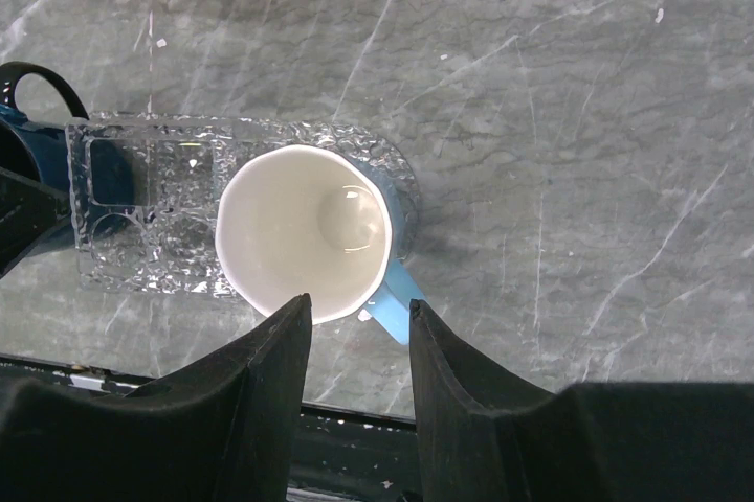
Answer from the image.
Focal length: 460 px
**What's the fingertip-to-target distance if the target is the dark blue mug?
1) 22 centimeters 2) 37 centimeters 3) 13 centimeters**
1) 22 centimeters

